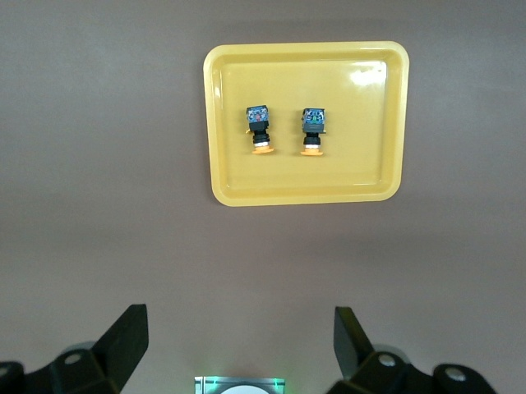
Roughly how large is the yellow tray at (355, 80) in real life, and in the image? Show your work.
Physical span ≈ 33.3 cm
Edges: (208, 126), (405, 121)
Span in the image = sqrt((405 - 208)^2 + (126 - 121)^2) = 197 px
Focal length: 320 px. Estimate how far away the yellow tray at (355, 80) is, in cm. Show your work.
Distance from the camera = focal length * physical span / span in the image = 320 * 33.3 / 197 = 54.1 cm
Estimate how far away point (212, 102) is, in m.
0.52
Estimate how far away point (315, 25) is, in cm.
52.0
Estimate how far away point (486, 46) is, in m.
0.54
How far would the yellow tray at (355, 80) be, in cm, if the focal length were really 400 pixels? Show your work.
Distance from the camera = focal length * physical span / span in the image = 400 * 33.3 / 197 = 67.6 cm
